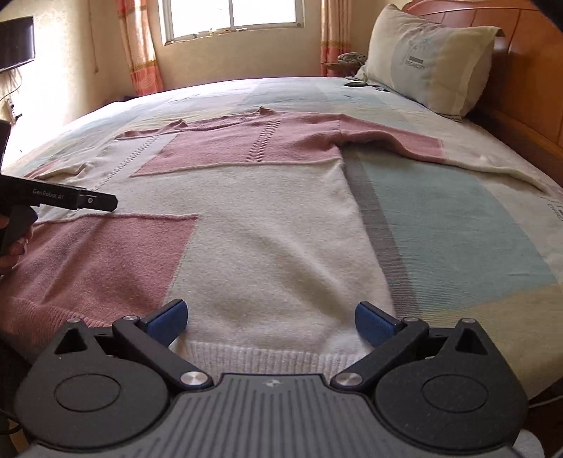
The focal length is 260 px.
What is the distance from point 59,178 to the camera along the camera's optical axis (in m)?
0.385

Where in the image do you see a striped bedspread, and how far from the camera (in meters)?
(457, 229), 0.205 meters

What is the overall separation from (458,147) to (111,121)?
1.053m

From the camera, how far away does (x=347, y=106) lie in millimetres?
580

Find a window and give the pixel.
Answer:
(229,17)

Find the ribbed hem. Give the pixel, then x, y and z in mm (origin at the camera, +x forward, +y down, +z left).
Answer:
[267, 356], at (134, 62, 3)

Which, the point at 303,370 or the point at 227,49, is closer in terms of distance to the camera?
the point at 303,370

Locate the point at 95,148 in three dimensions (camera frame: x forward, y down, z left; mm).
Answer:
(480, -217, 408)

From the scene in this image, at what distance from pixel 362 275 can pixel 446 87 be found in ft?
2.383

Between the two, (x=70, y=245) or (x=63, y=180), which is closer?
(x=70, y=245)

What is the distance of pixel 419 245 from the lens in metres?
0.195

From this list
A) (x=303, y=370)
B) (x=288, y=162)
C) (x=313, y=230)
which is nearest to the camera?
(x=303, y=370)

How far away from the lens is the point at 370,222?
0.220 meters

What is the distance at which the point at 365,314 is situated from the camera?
121 millimetres

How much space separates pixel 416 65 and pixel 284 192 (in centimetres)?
74.9

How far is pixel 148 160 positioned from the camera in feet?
1.228

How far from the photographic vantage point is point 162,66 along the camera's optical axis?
2.123 meters

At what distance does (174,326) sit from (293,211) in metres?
0.152

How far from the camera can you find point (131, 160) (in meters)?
0.386

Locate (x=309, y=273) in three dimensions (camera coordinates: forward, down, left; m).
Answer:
(0.176, 0.021, -0.025)
